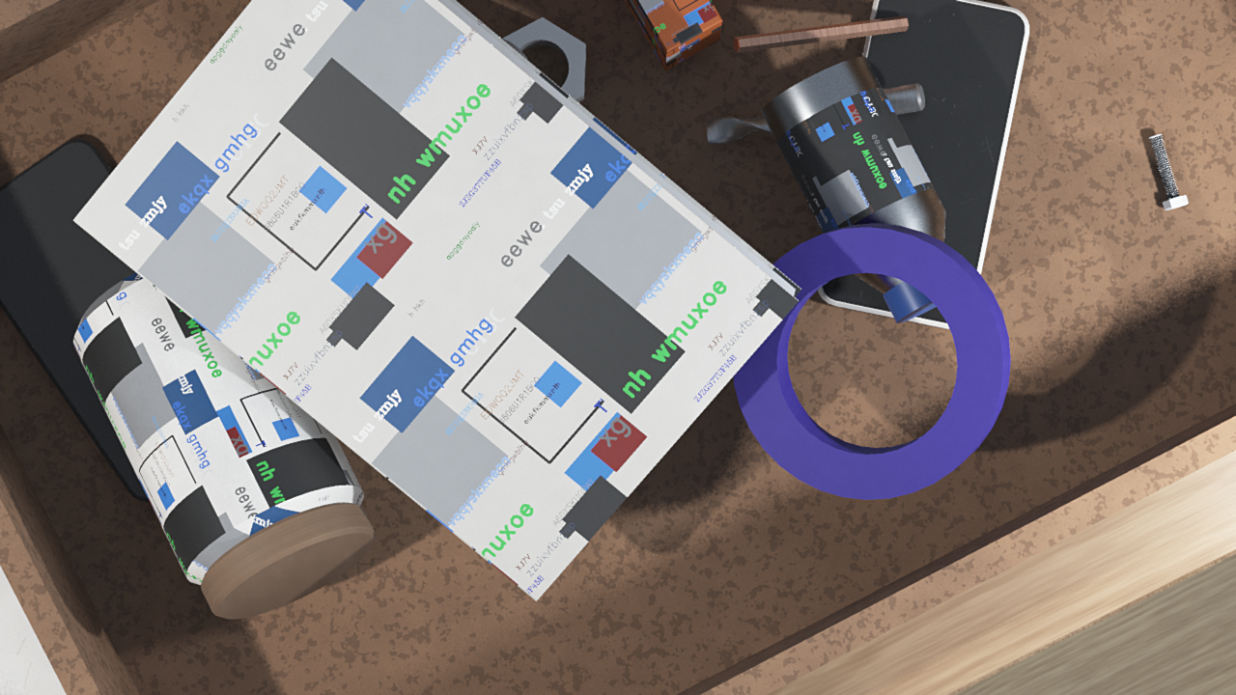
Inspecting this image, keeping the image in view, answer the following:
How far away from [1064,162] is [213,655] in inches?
16.96

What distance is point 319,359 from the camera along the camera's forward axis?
1.753 m

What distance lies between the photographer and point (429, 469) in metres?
1.759

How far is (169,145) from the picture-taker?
5.701 feet

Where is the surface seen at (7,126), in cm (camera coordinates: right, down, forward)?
(-26.8, -9.7, 186.3)

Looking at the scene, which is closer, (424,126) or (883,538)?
(424,126)

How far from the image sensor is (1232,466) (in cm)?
185.9

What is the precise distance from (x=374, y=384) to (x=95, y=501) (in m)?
0.172

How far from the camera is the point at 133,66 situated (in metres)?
1.864

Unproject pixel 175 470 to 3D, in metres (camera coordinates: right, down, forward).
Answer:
(-0.183, 0.051, 1.757)

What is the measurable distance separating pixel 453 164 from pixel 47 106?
0.230 metres

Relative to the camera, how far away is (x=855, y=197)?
1.784m

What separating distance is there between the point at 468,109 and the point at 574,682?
0.914 ft

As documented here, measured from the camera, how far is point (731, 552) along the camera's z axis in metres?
1.854

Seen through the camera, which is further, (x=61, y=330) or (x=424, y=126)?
(x=61, y=330)

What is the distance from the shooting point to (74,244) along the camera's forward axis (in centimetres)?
185.3
